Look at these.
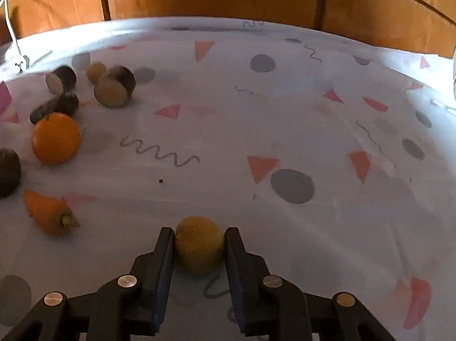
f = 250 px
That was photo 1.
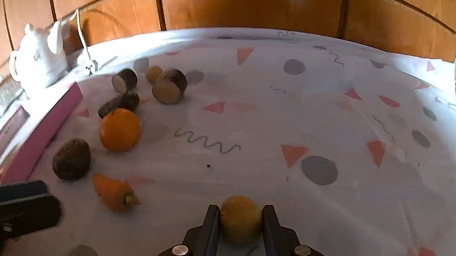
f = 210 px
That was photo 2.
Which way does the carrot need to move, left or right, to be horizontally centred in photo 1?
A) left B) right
B
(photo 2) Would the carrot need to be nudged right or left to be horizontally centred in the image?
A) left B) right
B
